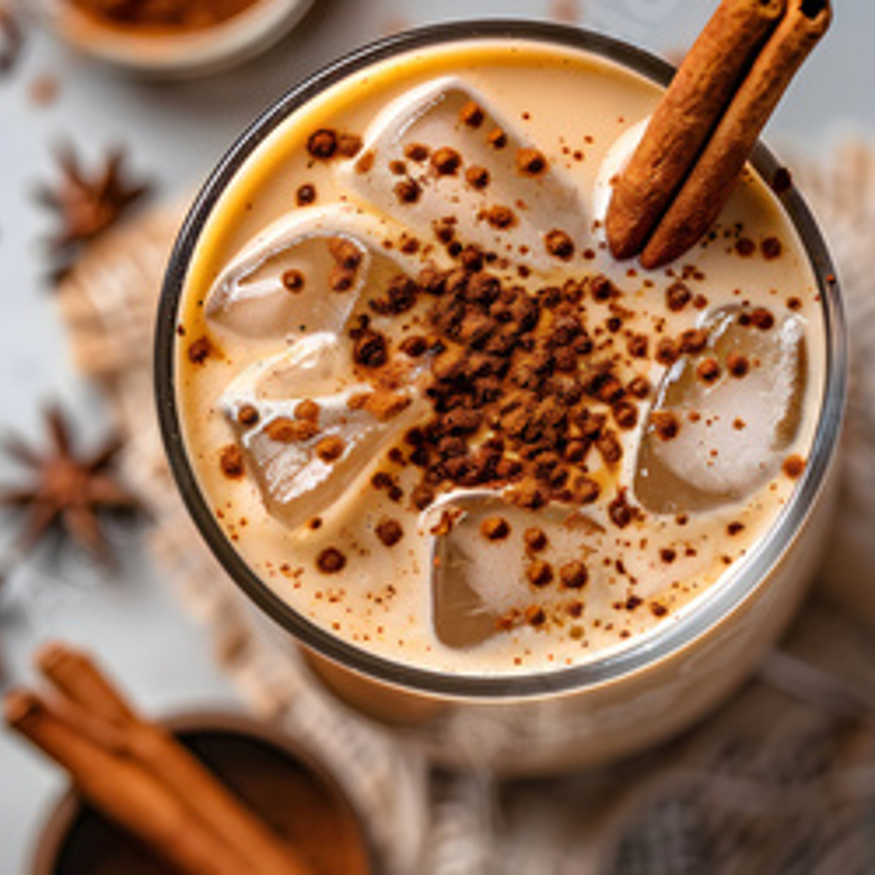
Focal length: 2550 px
Input: Please report the distance between the lens and the creamy beige drink at (x=484, y=369).
Output: 30.2 cm
Input: Compute the depth of the star anise at (x=68, y=491) in camera coordinates.
Output: 37.4 cm
Input: To grasp the star anise at (x=68, y=491), what opening width is needed?
Output: 2.3 cm
Input: Find the distance between the ice cube at (x=474, y=180) and the camera.
Output: 30.5 cm
